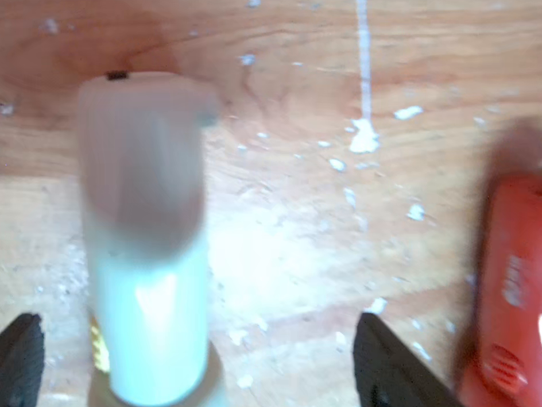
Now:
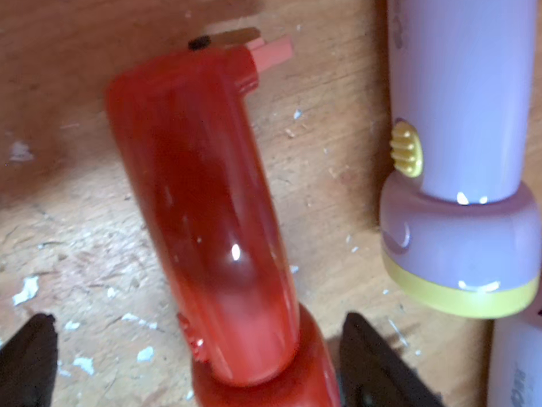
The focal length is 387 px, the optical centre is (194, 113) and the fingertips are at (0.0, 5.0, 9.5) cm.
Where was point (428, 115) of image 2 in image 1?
out of view
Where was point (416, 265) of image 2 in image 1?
out of view
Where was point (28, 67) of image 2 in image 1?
[445, 160]
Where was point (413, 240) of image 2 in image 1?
out of view
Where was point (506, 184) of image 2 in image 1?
out of view
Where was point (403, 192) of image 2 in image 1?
out of view
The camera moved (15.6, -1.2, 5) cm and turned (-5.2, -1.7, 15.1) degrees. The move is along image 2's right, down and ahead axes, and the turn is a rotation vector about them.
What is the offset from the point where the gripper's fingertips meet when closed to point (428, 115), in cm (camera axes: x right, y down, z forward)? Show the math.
In image 1: out of view, so can't triangulate
Estimated depth ≈ 12.0 cm
Right of the camera = (x - centre x) × depth / focal length = (428 - 194) × 12.0 / 387 = 7.3 cm
Down from the camera = (y - centre y) × depth / focal length = (115 - 113) × 12.0 / 387 = 0.1 cm
Offset = (right, down, depth) - fingertips = (7.3, 0.1, 12.0) - (0.0, 5.0, 9.5) = (7.3, -4.9, 2.5) cm
Is that point where the fingertips would close? no
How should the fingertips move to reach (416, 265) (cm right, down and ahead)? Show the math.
In image 1: out of view, so can't triangulate
Estimated depth ≈ 12.6 cm
Right of the camera ≈ 7.2 cm
Down from the camera ≈ 4.6 cm
Offset = (right, down, depth) - fingertips = (7.2, 4.6, 12.6) - (0.0, 5.0, 9.5) = (7.2, -0.4, 3.1) cm
Is that point where the fingertips would close? no
